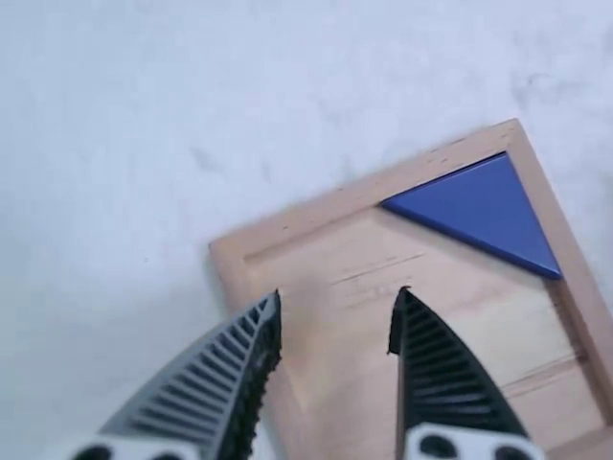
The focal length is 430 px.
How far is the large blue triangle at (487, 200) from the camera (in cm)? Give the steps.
True span ≈ 3.4 cm
Opposite edges: (469, 243), (507, 155)
Span in pixels = √((507 − 469)² + (243 − 155)²) = 96 px
Depth = focal length × true span ÷ span in pixels = 430 × 3.4 ÷ 96 = 15.2 cm
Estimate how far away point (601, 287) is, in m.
0.156
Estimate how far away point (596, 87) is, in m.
0.165
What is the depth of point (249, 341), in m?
0.103
